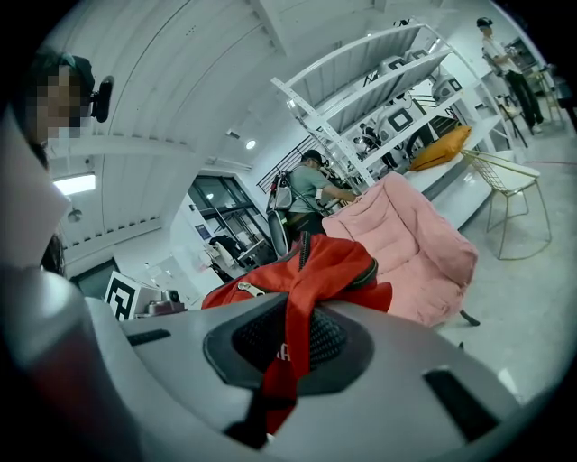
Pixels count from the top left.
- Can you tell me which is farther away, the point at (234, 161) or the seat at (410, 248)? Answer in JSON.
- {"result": "point at (234, 161)"}
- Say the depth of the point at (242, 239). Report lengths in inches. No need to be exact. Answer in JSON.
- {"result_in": 184}
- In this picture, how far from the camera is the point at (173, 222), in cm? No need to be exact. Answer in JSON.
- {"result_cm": 273}
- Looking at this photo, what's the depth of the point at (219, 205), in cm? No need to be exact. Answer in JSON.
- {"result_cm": 474}
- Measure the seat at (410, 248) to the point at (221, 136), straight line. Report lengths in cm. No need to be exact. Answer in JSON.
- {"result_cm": 258}
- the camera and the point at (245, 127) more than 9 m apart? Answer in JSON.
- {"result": false}
